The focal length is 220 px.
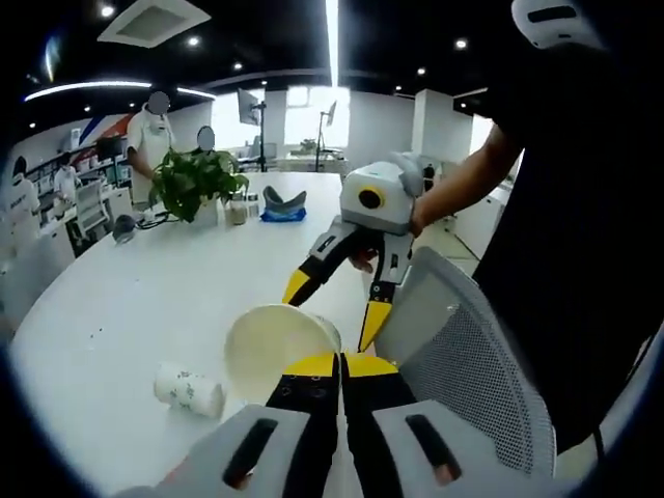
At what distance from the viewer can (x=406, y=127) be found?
489.1 cm

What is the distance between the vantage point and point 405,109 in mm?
4729

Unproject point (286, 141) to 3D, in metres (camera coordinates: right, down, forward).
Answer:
(-1.262, -2.695, 4.983)

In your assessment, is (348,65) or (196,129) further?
(196,129)

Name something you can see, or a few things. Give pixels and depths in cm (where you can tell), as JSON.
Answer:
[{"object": "grey mesh chair", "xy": [457, 353]}, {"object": "potted plant", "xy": [197, 182], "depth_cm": 60.3}]

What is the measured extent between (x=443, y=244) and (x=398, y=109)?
4061 millimetres

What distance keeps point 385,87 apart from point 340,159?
313.7cm

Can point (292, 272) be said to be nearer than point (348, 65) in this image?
Yes

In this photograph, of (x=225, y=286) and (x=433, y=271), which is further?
(x=225, y=286)

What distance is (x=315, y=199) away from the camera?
3.672 feet

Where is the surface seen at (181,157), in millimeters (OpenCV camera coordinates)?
(-575, -337, 608)

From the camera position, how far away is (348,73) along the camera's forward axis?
369.6 cm

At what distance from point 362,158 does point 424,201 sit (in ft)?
17.599

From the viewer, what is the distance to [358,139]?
5.012m

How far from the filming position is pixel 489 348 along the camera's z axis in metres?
0.200

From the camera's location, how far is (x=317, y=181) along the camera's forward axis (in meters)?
1.571

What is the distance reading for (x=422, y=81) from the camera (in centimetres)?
368.7

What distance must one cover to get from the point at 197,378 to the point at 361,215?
293mm
